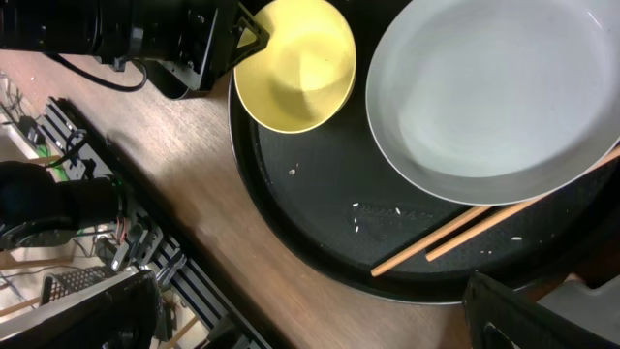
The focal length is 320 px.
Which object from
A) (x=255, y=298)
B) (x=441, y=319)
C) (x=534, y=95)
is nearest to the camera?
(x=534, y=95)

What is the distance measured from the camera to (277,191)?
35.2 cm

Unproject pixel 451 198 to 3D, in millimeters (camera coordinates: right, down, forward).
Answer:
(119, 20, 259)

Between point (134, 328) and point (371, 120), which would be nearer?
point (134, 328)

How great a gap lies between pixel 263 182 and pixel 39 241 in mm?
243

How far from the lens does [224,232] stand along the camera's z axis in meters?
0.392

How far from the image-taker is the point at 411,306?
1.017ft

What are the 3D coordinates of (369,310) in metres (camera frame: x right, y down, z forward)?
(0.065, 0.143, 0.327)

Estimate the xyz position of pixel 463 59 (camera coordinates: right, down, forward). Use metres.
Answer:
(0.133, -0.097, 0.265)

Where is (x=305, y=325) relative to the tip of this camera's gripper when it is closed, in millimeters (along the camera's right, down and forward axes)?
(-2, 138, 264)

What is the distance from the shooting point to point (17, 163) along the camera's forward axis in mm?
325

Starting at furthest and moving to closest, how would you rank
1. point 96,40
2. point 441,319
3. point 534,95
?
1. point 441,319
2. point 534,95
3. point 96,40

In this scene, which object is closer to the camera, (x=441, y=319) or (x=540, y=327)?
(x=540, y=327)

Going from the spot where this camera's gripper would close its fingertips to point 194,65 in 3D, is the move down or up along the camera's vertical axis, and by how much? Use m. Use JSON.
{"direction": "up", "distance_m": 0.112}

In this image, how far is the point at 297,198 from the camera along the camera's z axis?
34.3 centimetres

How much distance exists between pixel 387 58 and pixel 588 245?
0.217 m

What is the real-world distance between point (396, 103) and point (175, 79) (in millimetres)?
268

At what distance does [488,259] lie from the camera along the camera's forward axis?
0.274 meters

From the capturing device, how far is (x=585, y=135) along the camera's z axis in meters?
0.232

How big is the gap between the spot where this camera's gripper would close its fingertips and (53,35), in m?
0.181

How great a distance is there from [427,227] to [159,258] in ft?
1.096

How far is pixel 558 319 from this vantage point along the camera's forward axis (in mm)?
66

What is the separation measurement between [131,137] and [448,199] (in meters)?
0.414

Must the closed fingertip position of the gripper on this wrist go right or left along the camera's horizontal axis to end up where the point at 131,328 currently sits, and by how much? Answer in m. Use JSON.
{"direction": "left", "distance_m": 0.046}

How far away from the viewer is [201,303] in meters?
0.390

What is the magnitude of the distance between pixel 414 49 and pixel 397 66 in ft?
0.063
